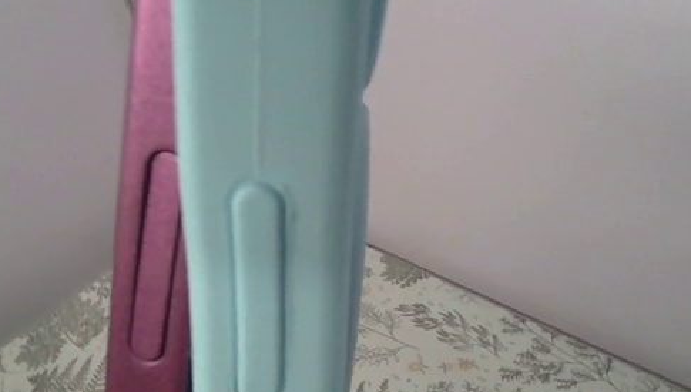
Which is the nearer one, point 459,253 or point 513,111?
point 513,111

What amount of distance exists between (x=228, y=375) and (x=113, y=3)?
0.723 meters

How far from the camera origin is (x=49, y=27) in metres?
0.641

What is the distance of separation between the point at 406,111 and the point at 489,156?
0.258ft

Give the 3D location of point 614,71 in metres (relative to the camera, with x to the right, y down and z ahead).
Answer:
(0.154, -0.070, 0.372)

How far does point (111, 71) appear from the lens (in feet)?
2.309

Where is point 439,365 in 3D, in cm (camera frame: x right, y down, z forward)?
(7.9, 14.4, 51.3)

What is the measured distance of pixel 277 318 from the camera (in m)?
0.047

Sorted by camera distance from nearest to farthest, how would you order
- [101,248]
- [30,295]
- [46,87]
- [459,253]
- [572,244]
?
1. [572,244]
2. [459,253]
3. [46,87]
4. [30,295]
5. [101,248]

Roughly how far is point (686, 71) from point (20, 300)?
27.08 inches

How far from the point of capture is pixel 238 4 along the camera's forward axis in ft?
0.132

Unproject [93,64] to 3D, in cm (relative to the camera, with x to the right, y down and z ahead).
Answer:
(-28.6, -14.8, 68.7)

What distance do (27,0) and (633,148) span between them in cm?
57.6

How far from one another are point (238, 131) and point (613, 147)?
397 mm

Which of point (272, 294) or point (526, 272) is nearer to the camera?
point (272, 294)

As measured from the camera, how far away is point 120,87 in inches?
28.18

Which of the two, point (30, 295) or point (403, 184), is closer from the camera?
point (403, 184)

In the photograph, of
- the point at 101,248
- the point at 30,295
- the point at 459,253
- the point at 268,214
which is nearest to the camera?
the point at 268,214

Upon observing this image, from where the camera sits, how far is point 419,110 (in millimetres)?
503

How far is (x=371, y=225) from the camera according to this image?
64.6cm

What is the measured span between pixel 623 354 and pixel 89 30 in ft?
2.029

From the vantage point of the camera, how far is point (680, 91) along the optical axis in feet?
1.157

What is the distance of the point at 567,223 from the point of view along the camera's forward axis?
45.8 centimetres
